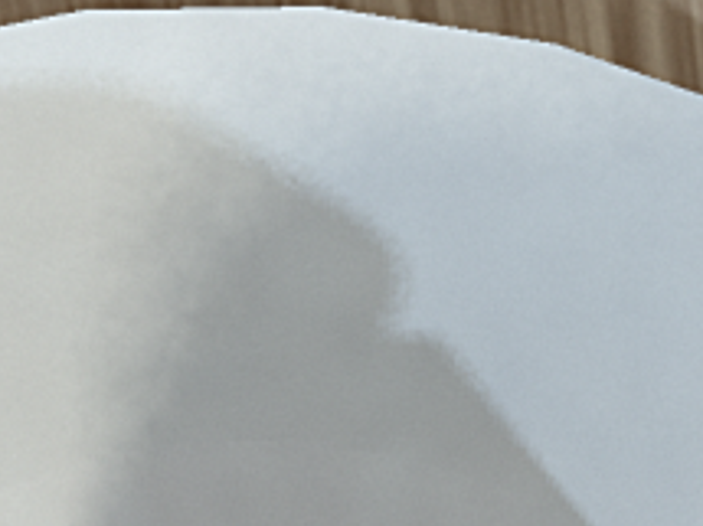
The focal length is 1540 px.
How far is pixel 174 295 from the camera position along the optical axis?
13.4 centimetres

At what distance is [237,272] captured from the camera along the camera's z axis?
0.433 ft

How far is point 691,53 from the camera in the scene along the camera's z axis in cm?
13.8

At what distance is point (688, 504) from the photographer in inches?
5.65
